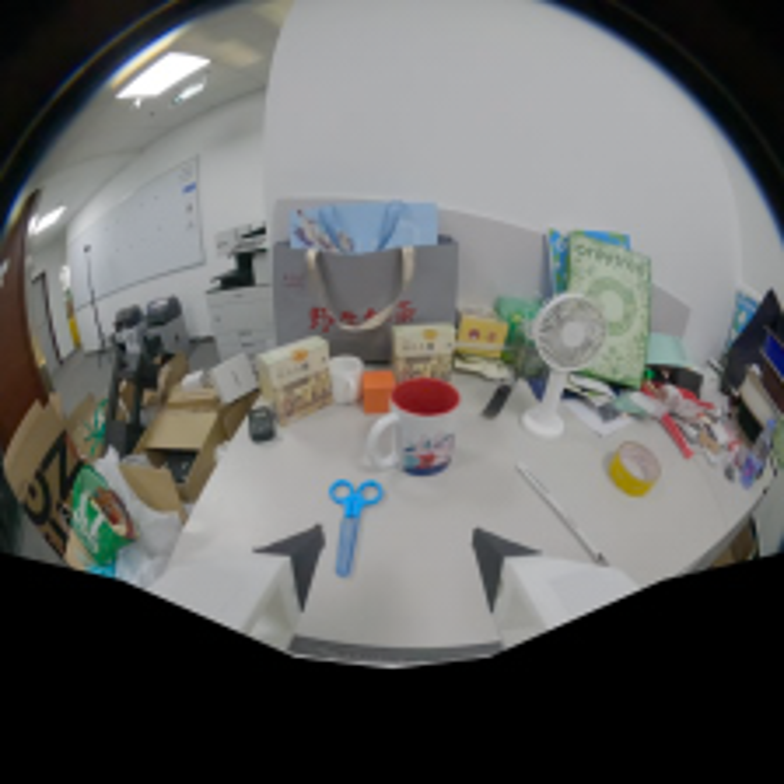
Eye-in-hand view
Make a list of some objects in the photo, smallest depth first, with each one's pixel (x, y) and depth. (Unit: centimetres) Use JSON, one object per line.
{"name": "blue scissors", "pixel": [362, 498], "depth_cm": 33.0}
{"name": "white handheld fan", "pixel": [568, 334], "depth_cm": 34.1}
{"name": "yellow tape roll", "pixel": [635, 467], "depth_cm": 34.5}
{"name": "white cup", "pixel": [425, 411], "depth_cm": 40.4}
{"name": "beige patterned box", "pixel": [295, 376], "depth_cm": 42.5}
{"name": "orange cube", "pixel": [376, 386], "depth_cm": 45.0}
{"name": "green book", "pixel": [614, 278], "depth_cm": 45.8}
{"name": "white cup", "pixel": [344, 372], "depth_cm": 46.7}
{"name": "gray paper bag", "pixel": [355, 302], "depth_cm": 47.8}
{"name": "beige patterned box", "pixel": [428, 348], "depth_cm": 48.2}
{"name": "cardboard box", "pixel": [477, 323], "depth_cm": 54.2}
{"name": "cardboard box", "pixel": [169, 432], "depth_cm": 124.9}
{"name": "cardboard box", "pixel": [232, 379], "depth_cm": 133.6}

